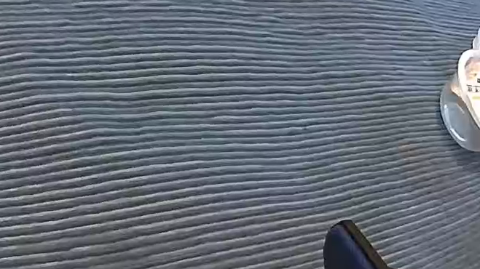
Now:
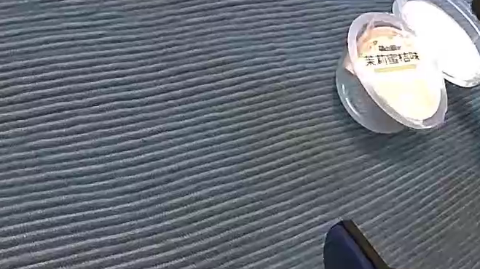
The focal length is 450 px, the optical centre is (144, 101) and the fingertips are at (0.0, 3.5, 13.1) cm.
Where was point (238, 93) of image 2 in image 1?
[372, 101]
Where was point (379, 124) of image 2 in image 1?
[472, 142]
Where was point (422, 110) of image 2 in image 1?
out of view
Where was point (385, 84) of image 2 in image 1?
out of view
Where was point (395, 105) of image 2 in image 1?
out of view
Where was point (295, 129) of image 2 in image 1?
[412, 136]
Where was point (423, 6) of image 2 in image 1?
out of view
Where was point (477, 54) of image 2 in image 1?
out of view
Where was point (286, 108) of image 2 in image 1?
[406, 119]
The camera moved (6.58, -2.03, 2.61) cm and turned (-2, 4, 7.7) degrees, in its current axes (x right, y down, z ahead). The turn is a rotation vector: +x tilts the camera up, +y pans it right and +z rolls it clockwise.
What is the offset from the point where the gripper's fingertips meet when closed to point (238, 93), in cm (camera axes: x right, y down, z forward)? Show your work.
Match in image 1: (372, 101)
Lens distortion: too large to triangulate
Depth ~ 21.1 cm
Right of the camera = (x - centre x) * depth / focal length = (238 - 144) * 21.1 / 450 = 4.4 cm
Down from the camera = (y - centre y) * depth / focal length = (93 - 101) * 21.1 / 450 = -0.4 cm
Offset = (right, down, depth) - fingertips = (4.4, -0.4, 21.1) - (0.0, 3.5, 13.1) = (4.4, -3.9, 8.0) cm
Between the fingers? no
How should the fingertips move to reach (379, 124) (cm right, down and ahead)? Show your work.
Match in image 1: (472, 142)
Lens distortion: too large to triangulate
Depth ~ 20.5 cm
Right of the camera ~ 11.9 cm
Down from the camera ~ 1.2 cm
Offset = (right, down, depth) - fingertips = (11.9, 1.2, 20.5) - (0.0, 3.5, 13.1) = (11.9, -2.3, 7.4) cm
Between the fingers? no
